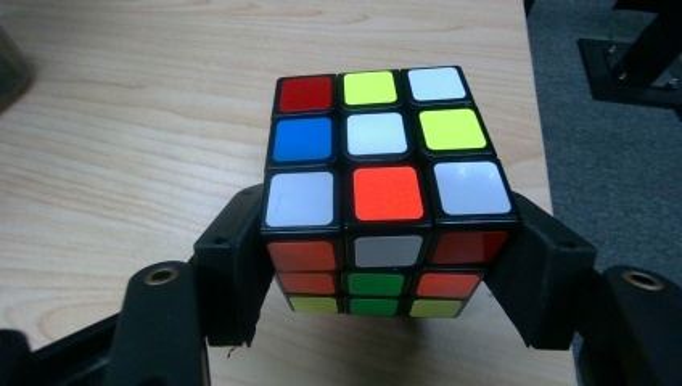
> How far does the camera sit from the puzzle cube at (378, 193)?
about 7.5 cm
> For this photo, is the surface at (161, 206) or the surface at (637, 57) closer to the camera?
the surface at (161, 206)
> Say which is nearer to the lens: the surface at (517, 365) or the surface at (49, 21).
the surface at (517, 365)
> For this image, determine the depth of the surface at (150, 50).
about 22.4 cm
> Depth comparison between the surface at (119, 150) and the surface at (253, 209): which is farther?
the surface at (119, 150)
